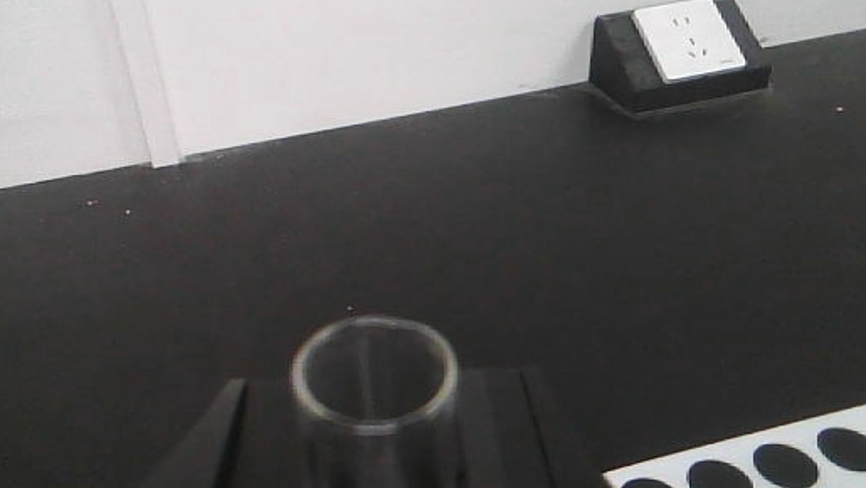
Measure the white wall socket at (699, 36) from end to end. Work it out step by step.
Real size ≈ 8.6 cm
Edge pixels: (646, 47), (729, 30)
Size in the image = √((729 - 646)² + (47 - 30)²) = 85 px
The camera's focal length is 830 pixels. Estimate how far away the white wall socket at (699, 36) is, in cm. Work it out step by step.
Distance from the camera = focal length × real size / size in the image = 830 × 8.6 / 85 = 84.0 cm
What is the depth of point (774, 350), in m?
0.506
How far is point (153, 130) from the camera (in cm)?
74.5
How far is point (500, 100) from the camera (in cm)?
83.1
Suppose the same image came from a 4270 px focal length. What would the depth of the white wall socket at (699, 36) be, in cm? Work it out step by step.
Distance from the camera = focal length × real size / size in the image = 4270 × 8.6 / 85 = 432.0 cm
